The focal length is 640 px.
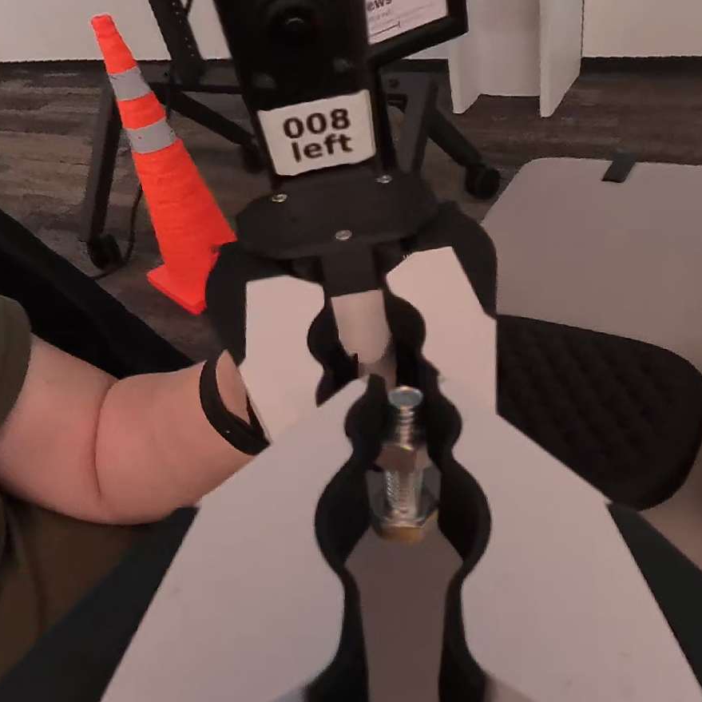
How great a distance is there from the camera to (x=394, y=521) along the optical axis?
0.455ft

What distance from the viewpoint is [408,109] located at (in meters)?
1.58

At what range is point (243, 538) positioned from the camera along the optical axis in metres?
0.09

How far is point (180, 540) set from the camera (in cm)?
8.9

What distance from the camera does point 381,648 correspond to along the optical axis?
11.63 inches

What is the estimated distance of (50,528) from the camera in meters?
0.43
